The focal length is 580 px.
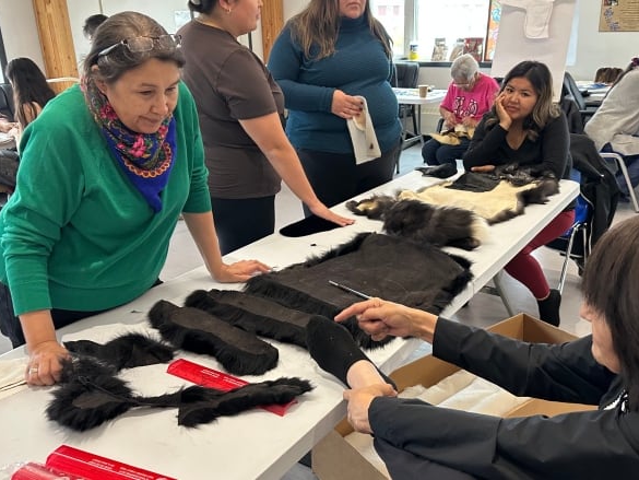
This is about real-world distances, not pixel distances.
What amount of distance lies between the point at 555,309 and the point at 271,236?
55.8 inches

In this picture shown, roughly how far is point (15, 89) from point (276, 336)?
9.83ft

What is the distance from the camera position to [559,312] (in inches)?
105

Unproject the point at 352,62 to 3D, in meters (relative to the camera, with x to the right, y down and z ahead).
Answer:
(0.11, -0.60, 1.96)

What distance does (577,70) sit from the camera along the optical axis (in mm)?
5761

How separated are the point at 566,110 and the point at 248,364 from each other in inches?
126

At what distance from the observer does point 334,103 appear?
1.90 meters

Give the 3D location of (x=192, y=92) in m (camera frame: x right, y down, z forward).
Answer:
(-0.34, -0.40, 1.60)

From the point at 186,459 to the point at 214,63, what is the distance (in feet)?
3.43

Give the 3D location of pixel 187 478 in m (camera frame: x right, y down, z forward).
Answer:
(-0.17, 0.31, 0.76)

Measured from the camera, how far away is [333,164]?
2059mm

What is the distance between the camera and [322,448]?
1.33 m

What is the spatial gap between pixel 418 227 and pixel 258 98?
550 millimetres

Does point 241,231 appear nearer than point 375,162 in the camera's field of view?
Yes

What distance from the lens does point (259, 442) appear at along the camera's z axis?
32.2 inches

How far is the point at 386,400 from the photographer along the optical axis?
0.87 meters

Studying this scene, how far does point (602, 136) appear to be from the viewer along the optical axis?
13.5 feet

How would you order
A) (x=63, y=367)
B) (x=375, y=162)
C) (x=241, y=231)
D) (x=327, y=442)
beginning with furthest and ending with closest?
(x=375, y=162), (x=241, y=231), (x=327, y=442), (x=63, y=367)

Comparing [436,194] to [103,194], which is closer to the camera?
[103,194]

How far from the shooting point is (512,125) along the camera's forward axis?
7.84ft

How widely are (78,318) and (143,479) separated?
533 millimetres

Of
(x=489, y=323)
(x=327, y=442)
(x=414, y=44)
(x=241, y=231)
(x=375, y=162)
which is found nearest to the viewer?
(x=327, y=442)

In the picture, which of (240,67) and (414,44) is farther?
(414,44)
